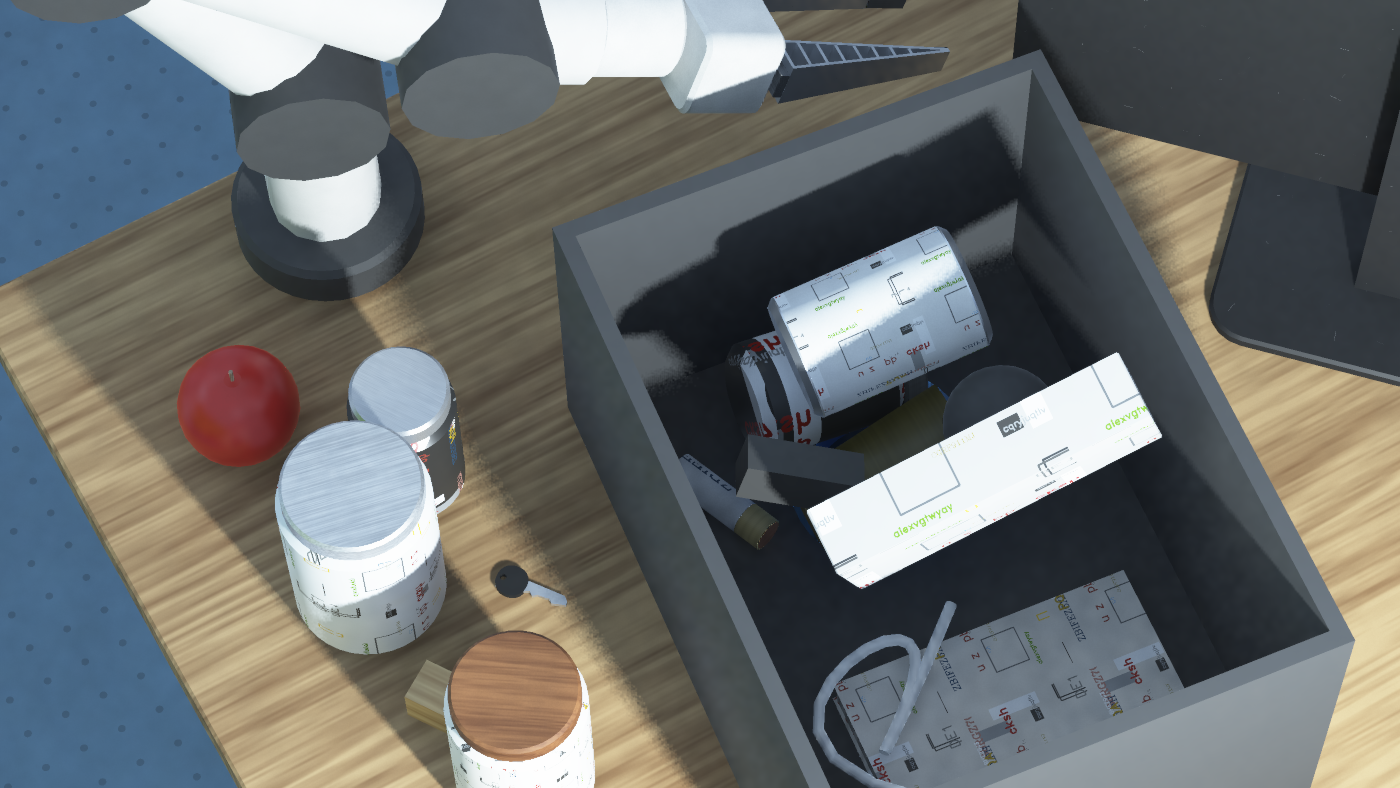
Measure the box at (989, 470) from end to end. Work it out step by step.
Physical size ≈ 18.8 cm
Opposite edges: (827, 553), (1139, 394)
Size in the image = √((1139 − 827)² + (553 − 394)²) = 350 px
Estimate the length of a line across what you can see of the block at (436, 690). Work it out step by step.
Physical size ≈ 3.3 cm
Opposite edges: (422, 721), (447, 670)
Size in the image = √((447 − 422)² + (721 − 670)²) = 57 px
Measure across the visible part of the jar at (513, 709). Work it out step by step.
Physical size ≈ 8.0 cm
Opposite edges: (444, 709), (589, 709)
Size in the image = 589 − 444 = 145 px
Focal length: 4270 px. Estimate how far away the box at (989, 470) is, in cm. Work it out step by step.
Distance from the camera = focal length × physical size / size in the image = 4270 × 18.8 / 350 = 229.4 cm
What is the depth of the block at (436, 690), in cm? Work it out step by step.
Distance from the camera = focal length × physical size / size in the image = 4270 × 3.3 / 57 = 247.2 cm
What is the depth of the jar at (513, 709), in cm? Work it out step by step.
Distance from the camera = focal length × physical size / size in the image = 4270 × 8.0 / 145 = 235.6 cm
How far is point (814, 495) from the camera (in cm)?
237.0
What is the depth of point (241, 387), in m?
2.515
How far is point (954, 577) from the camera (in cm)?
252.3
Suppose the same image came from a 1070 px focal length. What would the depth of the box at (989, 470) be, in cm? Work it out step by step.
Distance from the camera = focal length × physical size / size in the image = 1070 × 18.8 / 350 = 57.5 cm
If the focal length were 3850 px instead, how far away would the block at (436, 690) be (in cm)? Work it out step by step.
Distance from the camera = focal length × physical size / size in the image = 3850 × 3.3 / 57 = 222.9 cm
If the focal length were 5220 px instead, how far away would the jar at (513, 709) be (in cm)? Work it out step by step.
Distance from the camera = focal length × physical size / size in the image = 5220 × 8.0 / 145 = 288.0 cm
